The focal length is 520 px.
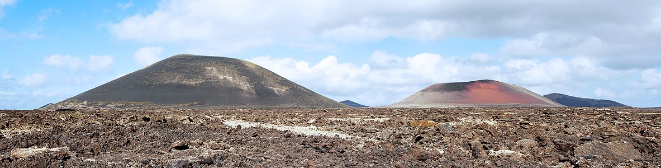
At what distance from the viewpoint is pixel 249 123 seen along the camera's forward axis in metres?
24.2

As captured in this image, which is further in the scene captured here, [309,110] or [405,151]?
[309,110]

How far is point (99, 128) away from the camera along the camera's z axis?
1769cm

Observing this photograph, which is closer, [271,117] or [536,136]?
[536,136]

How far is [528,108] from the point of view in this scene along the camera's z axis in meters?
46.0

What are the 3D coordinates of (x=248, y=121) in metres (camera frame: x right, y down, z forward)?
(-3.93, 1.82, 25.08)

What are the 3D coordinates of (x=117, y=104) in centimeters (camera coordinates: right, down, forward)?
(-2943, 281, 7175)

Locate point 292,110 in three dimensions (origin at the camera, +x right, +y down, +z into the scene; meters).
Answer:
(-3.27, 2.24, 44.84)

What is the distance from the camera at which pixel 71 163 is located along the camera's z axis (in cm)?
1289

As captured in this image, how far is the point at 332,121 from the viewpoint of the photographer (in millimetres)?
25906

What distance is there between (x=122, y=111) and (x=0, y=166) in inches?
813

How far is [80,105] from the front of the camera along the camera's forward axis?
73000 millimetres

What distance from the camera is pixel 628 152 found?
17.2 metres

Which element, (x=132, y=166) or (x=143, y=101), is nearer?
(x=132, y=166)

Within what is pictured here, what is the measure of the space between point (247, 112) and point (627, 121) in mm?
22955

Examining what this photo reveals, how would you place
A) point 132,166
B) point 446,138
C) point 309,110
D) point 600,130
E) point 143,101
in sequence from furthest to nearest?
1. point 143,101
2. point 309,110
3. point 600,130
4. point 446,138
5. point 132,166

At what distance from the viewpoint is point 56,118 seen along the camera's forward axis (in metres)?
20.6

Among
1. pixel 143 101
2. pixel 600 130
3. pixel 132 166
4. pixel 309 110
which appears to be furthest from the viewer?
pixel 143 101

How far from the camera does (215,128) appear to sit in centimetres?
1989

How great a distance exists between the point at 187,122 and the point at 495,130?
504 inches

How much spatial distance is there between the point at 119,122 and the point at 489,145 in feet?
45.2

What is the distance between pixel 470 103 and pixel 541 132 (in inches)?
2218

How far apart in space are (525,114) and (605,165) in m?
19.2
